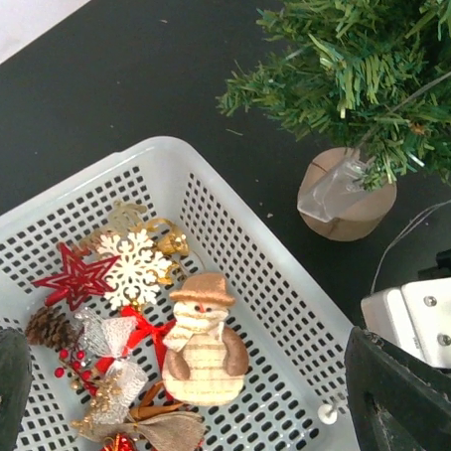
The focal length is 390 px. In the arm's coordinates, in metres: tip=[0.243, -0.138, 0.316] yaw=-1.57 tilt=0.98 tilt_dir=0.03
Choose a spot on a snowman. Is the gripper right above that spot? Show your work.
Snowman: at (207, 363)
Where the gripper would land: (207, 420)
Gap right in the picture ≈ 0.001 m
Gap up in the picture ≈ 0.048 m
Picture right, in the arm's axes = (cos(yaw), sin(yaw)) = (cos(-1.57), sin(-1.57)) = (0.001, -1.000)
Picture up, in the arm's axes = (-sin(yaw), cos(yaw)) = (1.000, 0.001)
Move = gap right × picture right + gap up × picture up = 0.001 × (0.001, -1.000) + 0.048 × (1.000, 0.001) = (0.048, -0.001) m
Goal = tip + move = (0.243, -0.138) + (0.048, -0.001) = (0.291, -0.139) m
Length of the move = √(0.048² + (-0.001)²) = 0.048 m
Lined up (within 0.02 m)? 0.048 ≥ 0.02, so no
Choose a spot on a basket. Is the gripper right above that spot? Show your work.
Basket: at (292, 329)
Where the gripper would land: (207, 420)
Gap right in the picture ≈ 0.077 m
Gap up in the picture ≈ 0.070 m
Picture right, in the arm's axes = (cos(yaw), sin(yaw)) = (cos(-1.57), sin(-1.57)) = (0.001, -1.000)
Picture up, in the arm's axes = (-sin(yaw), cos(yaw)) = (1.000, 0.001)
Move = gap right × picture right + gap up × picture up = 0.077 × (0.001, -1.000) + 0.070 × (1.000, 0.001) = (0.070, -0.077) m
Goal = tip + move = (0.243, -0.138) + (0.070, -0.077) = (0.313, -0.215) m
Length of the move = √(0.070² + (-0.077)²) = 0.104 m
Lined up (within 0.02 m)? 0.104 ≥ 0.02, so no
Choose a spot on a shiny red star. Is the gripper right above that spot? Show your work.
Shiny red star: at (80, 279)
Where the gripper would land: (207, 420)
Gap right in the picture ≈ -0.124 m
Gap up in the picture ≈ 0.125 m
Picture right, in the arm's axes = (cos(yaw), sin(yaw)) = (cos(-1.57), sin(-1.57)) = (0.001, -1.000)
Picture up, in the arm's axes = (-sin(yaw), cos(yaw)) = (1.000, 0.001)
Move = gap right × picture right + gap up × picture up = -0.124 × (0.001, -1.000) + 0.125 × (1.000, 0.001) = (0.125, 0.124) m
Goal = tip + move = (0.243, -0.138) + (0.125, 0.124) = (0.368, -0.014) m
Length of the move = √(0.125² + 0.124²) = 0.176 m
Lined up (within 0.02 m)? 0.176 ≥ 0.02, so no
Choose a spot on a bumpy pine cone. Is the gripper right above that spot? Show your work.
Bumpy pine cone: at (50, 329)
Where the gripper would land: (207, 420)
Gap right in the picture ≈ -0.149 m
Gap up in the picture ≈ 0.076 m
Picture right, in the arm's axes = (cos(yaw), sin(yaw)) = (cos(-1.57), sin(-1.57)) = (0.001, -1.000)
Picture up, in the arm's axes = (-sin(yaw), cos(yaw)) = (1.000, 0.001)
Move = gap right × picture right + gap up × picture up = -0.149 × (0.001, -1.000) + 0.076 × (1.000, 0.001) = (0.076, 0.149) m
Goal = tip + move = (0.243, -0.138) + (0.076, 0.149) = (0.319, 0.011) m
Length of the move = √(0.076² + 0.149²) = 0.167 m
Lined up (within 0.02 m)? 0.167 ≥ 0.02, so no
